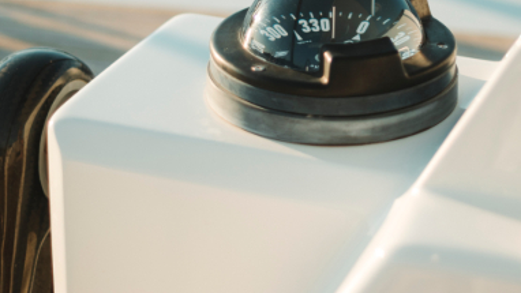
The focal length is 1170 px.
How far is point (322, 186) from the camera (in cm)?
74.6
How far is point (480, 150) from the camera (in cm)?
70.9
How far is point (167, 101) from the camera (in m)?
0.837
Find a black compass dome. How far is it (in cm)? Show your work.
Location: (328, 15)
Opposite edges: (243, 23), (412, 6)
Apparent span = sqrt((412 - 243)^2 + (23 - 6)^2) = 170 px
Actual span: about 11.7 cm
Distance from the camera = focal length * actual span / apparent span = 1170 * 11.7 / 170 = 80.5 cm
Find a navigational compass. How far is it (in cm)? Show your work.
Location: (333, 60)
Opposite edges: (210, 60), (453, 57)
Apparent span = sqrt((453 - 210)^2 + (60 - 57)^2) = 243 px
Actual span: about 16.4 cm
Distance from the camera = focal length * actual span / apparent span = 1170 * 16.4 / 243 = 79.0 cm
